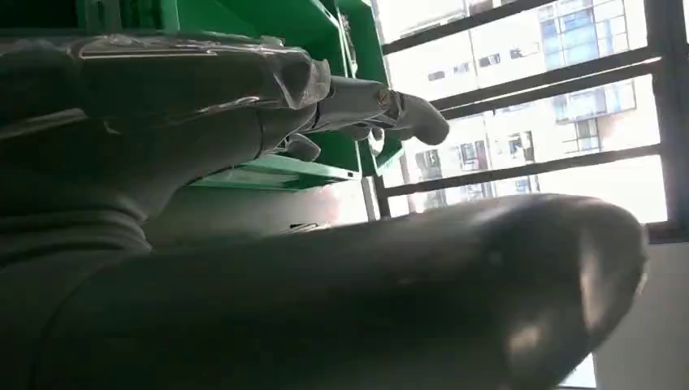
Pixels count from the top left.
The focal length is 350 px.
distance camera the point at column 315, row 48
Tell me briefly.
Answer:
61.3 centimetres, roughly.
